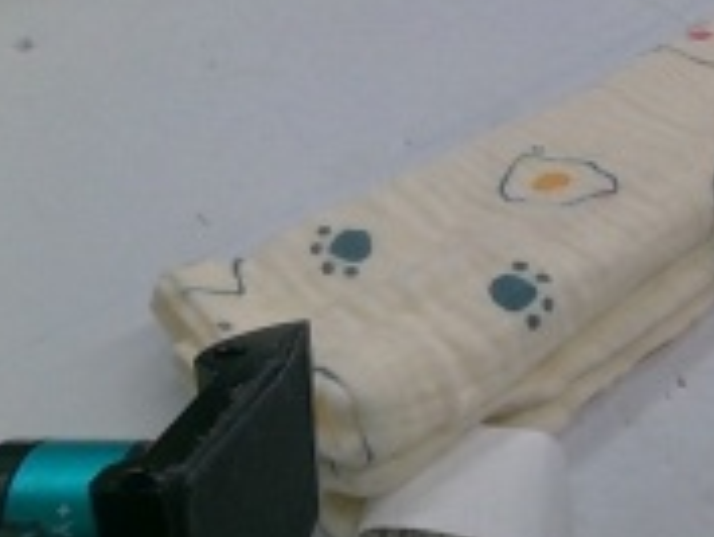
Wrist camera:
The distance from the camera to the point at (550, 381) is 19.1cm.
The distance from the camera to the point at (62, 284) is 23.3cm.
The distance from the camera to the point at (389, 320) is 18.1cm.
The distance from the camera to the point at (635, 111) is 24.6cm.
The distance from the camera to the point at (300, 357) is 9.8cm.
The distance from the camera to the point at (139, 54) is 30.4cm.
